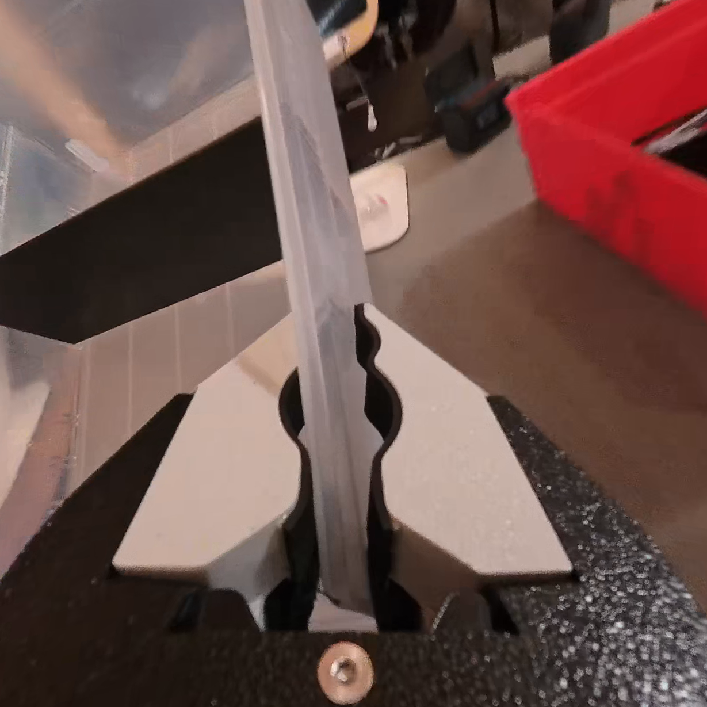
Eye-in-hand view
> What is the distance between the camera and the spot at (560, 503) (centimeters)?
7 centimeters
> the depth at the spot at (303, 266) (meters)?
0.11 meters
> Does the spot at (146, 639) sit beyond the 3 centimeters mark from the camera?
yep
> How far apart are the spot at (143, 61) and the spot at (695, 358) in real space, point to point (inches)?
15 inches
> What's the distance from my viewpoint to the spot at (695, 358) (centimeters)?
30 centimeters
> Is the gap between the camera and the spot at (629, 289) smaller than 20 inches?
yep
